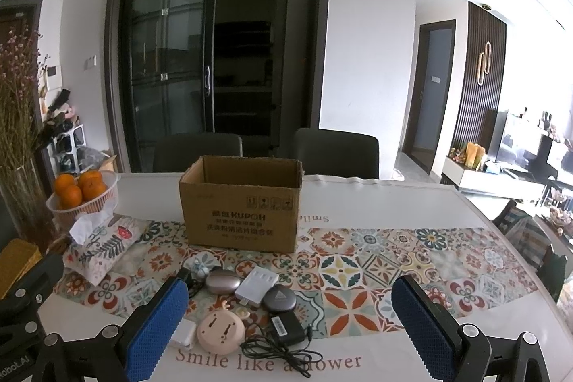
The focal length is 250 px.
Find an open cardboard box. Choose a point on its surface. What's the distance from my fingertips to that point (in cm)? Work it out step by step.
Where the fingertips would meet: pixel (291, 275), depth ~ 12.9 cm
Open cardboard box: pixel (243, 206), depth ~ 44.7 cm
Forward = object depth - fingertip depth = 44.7 - 12.9 = 31.8 cm
Right of the fingertips ~ -8.3 cm
Down from the fingertips ~ -3.9 cm
Straight-line distance = sqrt(forward**2 + right**2 + down**2) = sqrt(31.8**2 + (-8.3)**2 + (-3.9)**2) = 33.1 cm
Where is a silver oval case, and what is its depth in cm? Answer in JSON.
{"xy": [222, 281], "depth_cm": 40.6}
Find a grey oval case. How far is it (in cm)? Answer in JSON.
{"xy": [279, 299], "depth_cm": 38.2}
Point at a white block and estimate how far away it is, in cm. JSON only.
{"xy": [256, 286], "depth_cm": 41.4}
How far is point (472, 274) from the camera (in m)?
0.457
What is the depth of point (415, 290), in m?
0.088
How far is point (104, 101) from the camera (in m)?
1.369
